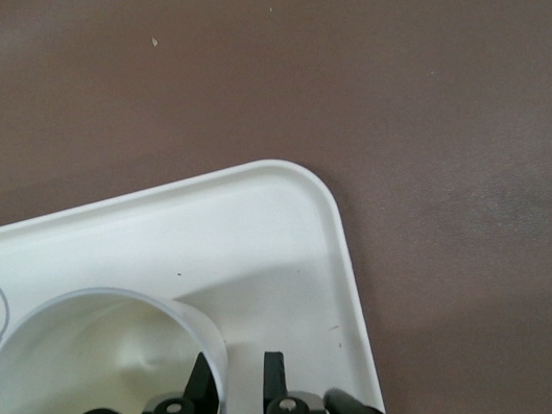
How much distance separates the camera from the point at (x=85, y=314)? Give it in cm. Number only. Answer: 16.1
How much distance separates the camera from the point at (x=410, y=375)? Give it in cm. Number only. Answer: 19.0
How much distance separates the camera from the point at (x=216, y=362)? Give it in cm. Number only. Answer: 13.8
